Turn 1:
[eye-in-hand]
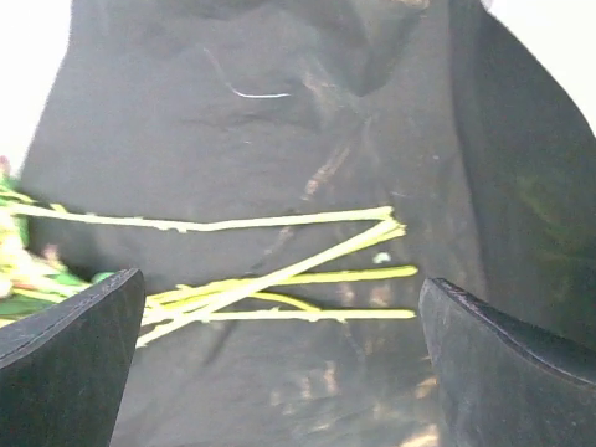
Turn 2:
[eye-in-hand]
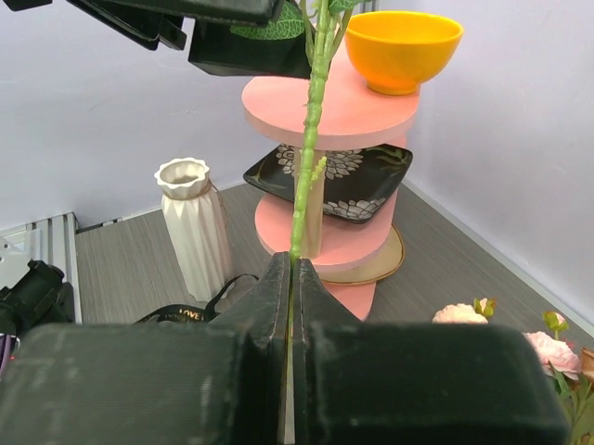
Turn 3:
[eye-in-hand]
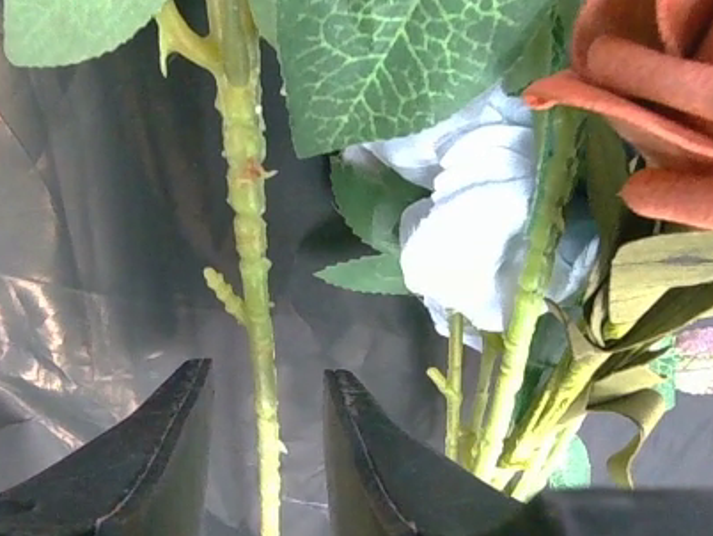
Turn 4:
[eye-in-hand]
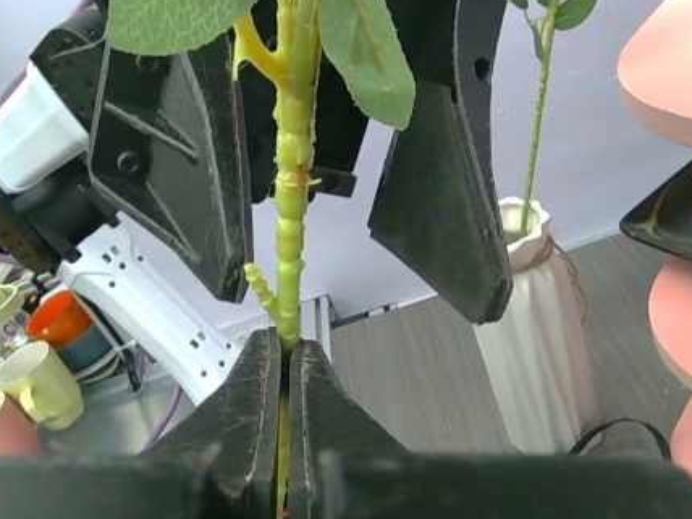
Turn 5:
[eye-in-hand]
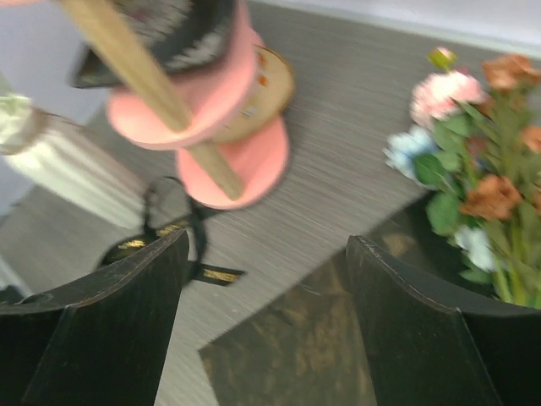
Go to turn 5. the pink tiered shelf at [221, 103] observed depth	331 mm.
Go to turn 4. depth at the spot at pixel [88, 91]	303 mm.
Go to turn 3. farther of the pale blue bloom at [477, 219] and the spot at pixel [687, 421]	The spot at pixel [687, 421].
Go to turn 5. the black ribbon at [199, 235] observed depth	491 mm.
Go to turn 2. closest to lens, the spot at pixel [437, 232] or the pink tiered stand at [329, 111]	The pink tiered stand at [329, 111].
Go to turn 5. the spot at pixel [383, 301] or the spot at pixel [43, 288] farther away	The spot at pixel [43, 288].
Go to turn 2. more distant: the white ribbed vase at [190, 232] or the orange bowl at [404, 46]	The white ribbed vase.
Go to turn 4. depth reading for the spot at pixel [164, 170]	175 mm.
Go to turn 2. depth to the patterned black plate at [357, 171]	531 mm.
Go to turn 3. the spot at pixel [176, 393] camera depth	117 mm.
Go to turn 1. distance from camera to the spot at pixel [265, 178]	328 mm.
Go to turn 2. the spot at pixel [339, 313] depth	86 mm.
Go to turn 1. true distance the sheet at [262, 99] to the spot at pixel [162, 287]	161 mm.
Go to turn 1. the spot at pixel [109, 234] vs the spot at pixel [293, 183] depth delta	81 mm.
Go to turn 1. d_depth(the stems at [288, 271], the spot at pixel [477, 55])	65 mm.
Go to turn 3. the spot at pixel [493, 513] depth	73 mm.
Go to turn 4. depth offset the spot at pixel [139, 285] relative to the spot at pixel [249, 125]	326 mm.
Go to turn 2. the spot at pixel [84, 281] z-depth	646 mm.
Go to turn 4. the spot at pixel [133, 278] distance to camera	531 mm.
